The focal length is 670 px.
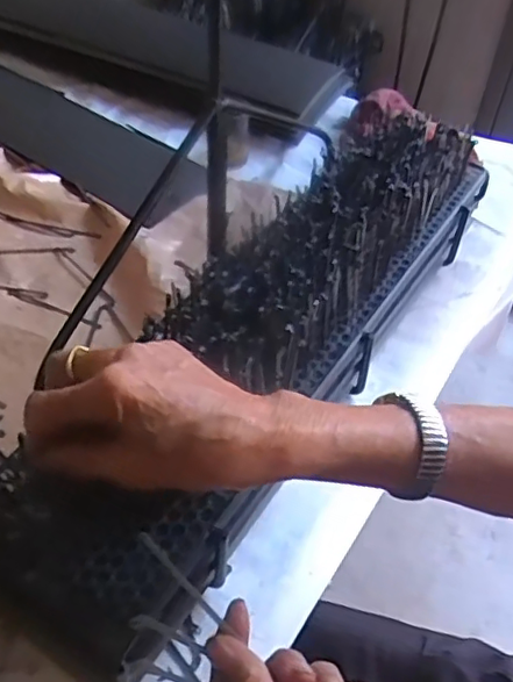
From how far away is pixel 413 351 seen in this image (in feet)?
2.126

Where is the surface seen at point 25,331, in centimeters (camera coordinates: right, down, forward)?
(-22.1, -0.9, 64.3)

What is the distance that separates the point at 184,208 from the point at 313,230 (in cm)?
27.8

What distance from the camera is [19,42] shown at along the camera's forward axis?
106.3 cm

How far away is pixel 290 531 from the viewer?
1.653 ft

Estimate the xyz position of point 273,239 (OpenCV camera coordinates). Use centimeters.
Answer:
(1.4, -8.3, 54.1)

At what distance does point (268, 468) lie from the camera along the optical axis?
0.331 m

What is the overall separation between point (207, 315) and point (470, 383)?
1.128 m

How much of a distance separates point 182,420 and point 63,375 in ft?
0.250

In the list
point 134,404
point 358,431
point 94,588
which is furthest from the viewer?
point 94,588

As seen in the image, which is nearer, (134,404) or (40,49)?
(134,404)

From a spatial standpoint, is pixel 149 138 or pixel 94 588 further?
pixel 149 138

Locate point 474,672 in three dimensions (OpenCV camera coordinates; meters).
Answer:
(0.158, 0.240, 0.485)

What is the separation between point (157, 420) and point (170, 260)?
0.414 meters

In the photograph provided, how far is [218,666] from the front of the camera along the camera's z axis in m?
0.331

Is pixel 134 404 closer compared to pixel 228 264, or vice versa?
pixel 134 404

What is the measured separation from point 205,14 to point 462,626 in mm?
1453

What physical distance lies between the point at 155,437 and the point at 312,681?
0.137 m

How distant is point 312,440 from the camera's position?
0.337 meters

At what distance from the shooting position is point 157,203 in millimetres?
790

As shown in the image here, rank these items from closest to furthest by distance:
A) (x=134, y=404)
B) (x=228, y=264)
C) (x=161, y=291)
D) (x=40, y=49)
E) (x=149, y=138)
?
(x=134, y=404) < (x=228, y=264) < (x=161, y=291) < (x=149, y=138) < (x=40, y=49)

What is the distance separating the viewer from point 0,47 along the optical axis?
106.7 centimetres

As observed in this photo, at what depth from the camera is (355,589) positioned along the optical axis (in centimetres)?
112.4
